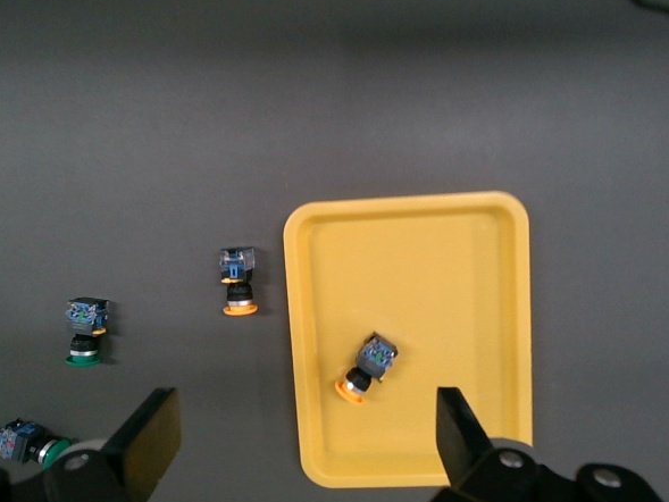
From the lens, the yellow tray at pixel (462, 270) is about 50.9 centimetres away.
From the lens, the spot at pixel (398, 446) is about 53.7 centimetres away.
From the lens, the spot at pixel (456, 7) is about 47.9 centimetres away.
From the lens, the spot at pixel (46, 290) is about 53.9 centimetres away.
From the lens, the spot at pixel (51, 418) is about 55.8 centimetres away.
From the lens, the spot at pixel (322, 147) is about 50.2 centimetres away.
